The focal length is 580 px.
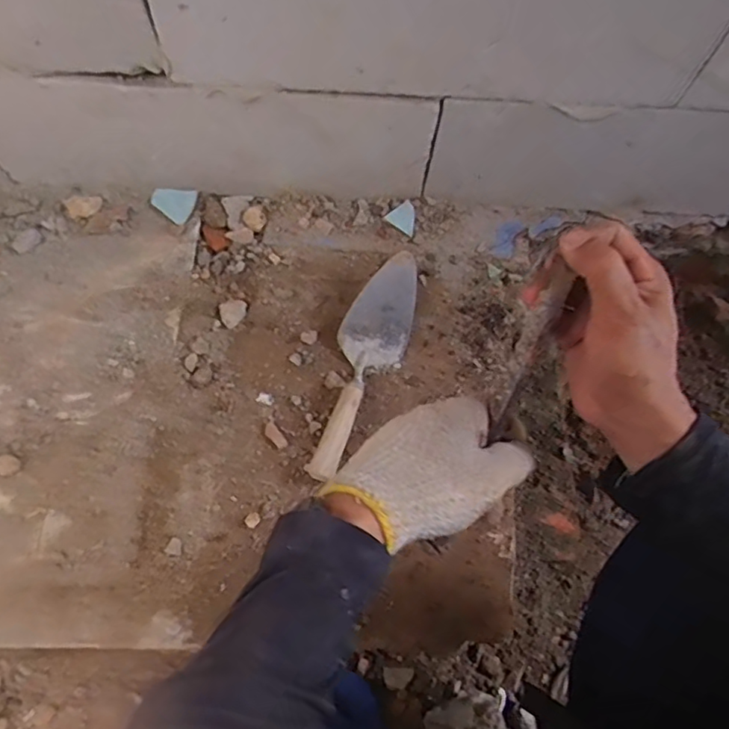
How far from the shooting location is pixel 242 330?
2.595 feet

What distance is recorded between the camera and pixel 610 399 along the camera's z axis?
0.37 meters

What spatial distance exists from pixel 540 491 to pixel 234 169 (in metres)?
0.64

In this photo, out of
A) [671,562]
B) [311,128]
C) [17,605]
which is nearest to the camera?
[671,562]

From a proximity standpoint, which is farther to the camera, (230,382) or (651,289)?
(230,382)

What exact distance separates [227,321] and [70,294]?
0.22 m

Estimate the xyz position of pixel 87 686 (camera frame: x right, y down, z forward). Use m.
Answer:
(-0.353, 0.410, 0.733)

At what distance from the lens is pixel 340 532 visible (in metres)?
0.31

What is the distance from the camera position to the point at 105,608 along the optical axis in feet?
2.09

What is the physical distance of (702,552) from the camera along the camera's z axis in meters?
0.43

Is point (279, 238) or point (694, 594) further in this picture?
point (279, 238)

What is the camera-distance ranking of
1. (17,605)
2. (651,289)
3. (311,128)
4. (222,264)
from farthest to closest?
(222,264)
(311,128)
(17,605)
(651,289)

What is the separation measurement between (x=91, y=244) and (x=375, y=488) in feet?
2.22

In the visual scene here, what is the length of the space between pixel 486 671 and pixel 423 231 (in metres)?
0.60

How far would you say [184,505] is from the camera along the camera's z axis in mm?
691

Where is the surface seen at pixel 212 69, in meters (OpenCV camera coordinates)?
(-0.176, -0.340, 0.666)

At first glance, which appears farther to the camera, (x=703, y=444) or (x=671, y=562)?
(x=671, y=562)

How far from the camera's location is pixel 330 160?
0.81 m

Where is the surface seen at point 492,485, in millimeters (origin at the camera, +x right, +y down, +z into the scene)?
(79, 75, 355)

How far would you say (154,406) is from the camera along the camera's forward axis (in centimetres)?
72.8

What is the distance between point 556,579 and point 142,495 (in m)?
0.56

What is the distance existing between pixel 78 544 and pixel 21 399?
8.18 inches

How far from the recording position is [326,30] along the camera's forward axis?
0.62 meters
